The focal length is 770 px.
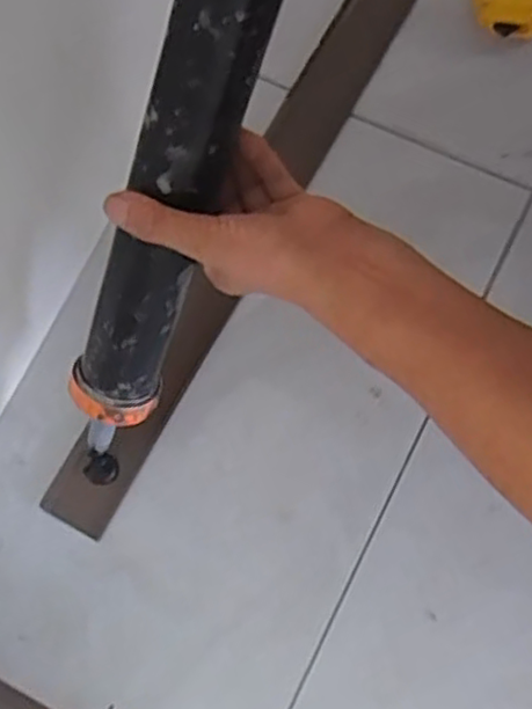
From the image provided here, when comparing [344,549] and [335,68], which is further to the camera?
[335,68]

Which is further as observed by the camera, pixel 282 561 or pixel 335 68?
pixel 335 68

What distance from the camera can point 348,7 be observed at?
70.2 cm

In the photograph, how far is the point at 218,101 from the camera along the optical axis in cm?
40.8

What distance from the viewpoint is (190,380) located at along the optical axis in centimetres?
63.4

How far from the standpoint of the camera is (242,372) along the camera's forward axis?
634 millimetres

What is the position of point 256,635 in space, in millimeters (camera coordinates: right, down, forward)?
(-7, 221, 607)

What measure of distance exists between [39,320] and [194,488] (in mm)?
190

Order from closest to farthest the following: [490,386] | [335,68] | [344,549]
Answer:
1. [490,386]
2. [344,549]
3. [335,68]

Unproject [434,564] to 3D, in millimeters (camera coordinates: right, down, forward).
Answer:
(131, 164, 596)

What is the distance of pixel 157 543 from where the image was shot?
626mm

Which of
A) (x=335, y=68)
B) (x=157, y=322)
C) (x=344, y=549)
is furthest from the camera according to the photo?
(x=335, y=68)

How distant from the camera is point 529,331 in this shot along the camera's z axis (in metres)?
0.372

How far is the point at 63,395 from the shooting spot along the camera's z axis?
2.162 feet

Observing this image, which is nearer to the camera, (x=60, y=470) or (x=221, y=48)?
(x=221, y=48)

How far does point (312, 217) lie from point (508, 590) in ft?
1.132

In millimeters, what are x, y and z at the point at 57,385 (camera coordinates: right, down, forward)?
(-176, 26, 659)

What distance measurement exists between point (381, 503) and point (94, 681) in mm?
263

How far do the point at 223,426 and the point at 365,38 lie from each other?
38.1cm

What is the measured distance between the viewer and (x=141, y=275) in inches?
18.71

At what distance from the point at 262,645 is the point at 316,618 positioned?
0.158 feet

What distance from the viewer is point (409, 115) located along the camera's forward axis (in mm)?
677

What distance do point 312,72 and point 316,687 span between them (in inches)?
20.72
